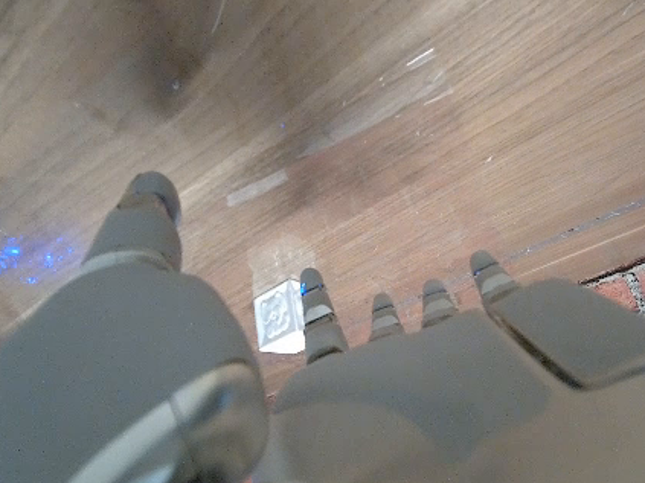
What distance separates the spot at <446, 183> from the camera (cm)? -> 26.4 cm
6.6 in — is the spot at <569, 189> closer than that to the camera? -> No
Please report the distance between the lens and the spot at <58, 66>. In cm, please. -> 15.5 cm
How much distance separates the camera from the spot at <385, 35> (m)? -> 0.160 m
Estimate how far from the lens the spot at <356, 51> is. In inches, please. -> 6.5 in
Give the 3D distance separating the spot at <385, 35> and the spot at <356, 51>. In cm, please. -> 1.4 cm
